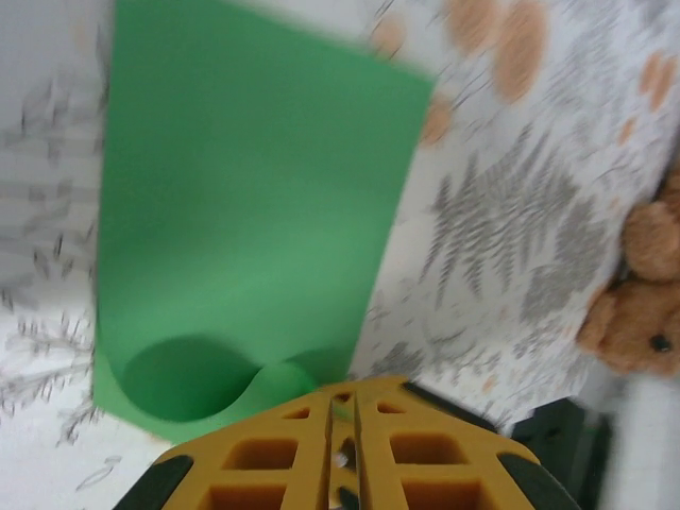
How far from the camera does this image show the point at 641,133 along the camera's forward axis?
31.5 centimetres

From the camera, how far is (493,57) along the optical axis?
0.535 feet

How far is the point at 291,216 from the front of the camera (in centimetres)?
12.7

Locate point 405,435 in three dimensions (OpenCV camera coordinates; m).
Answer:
(0.012, 0.030, 0.070)

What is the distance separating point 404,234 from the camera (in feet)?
0.553

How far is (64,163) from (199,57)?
37 millimetres

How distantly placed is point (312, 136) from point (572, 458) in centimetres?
13.0

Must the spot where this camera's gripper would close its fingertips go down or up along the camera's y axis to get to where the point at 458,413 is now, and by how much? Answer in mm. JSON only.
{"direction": "down", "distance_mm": 19}

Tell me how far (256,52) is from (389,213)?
76 millimetres

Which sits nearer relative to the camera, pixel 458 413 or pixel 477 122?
pixel 458 413

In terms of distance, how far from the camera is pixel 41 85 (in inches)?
3.05

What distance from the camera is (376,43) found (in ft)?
0.407

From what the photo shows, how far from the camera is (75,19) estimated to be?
0.253 ft

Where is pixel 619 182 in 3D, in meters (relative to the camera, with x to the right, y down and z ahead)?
(0.225, -0.058, 0.327)

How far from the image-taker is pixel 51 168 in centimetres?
8.3

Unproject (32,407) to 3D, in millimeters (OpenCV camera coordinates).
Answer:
(-72, 36, 99)

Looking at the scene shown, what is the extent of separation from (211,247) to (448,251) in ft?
0.393

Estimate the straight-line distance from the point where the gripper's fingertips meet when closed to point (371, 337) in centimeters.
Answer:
8.8

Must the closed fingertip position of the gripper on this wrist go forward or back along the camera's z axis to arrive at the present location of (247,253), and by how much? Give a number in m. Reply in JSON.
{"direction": "forward", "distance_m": 0.028}

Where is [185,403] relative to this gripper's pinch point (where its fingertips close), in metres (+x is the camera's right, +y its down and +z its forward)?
(-0.048, 0.010, 0.034)

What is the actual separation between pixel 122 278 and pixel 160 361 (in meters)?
0.029

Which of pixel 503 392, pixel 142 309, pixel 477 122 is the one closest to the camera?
pixel 142 309

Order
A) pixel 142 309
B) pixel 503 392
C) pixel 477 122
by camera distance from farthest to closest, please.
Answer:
pixel 503 392
pixel 477 122
pixel 142 309

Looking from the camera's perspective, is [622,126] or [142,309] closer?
[142,309]

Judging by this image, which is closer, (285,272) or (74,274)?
(74,274)

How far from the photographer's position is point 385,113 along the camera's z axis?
13.7 centimetres

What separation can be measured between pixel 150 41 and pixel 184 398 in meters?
0.097
